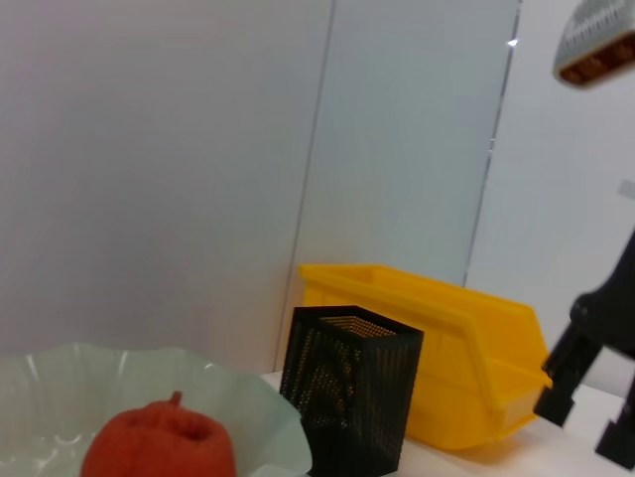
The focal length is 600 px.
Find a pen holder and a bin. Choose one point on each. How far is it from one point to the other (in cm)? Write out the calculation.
Pen holder: pixel (347, 402), depth ≈ 40.8 cm
Bin: pixel (437, 348), depth ≈ 49.8 cm
Gap in the image plane ≈ 8.2 cm
Depth gap = 49.8 − 40.8 = 9.0 cm
Total distance = √(gap in the image plane² + depth gap²) = √(8.2² + 9.0²) = 12.2 cm
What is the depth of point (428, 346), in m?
0.504
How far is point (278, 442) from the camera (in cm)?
37.0
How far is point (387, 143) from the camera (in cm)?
69.8
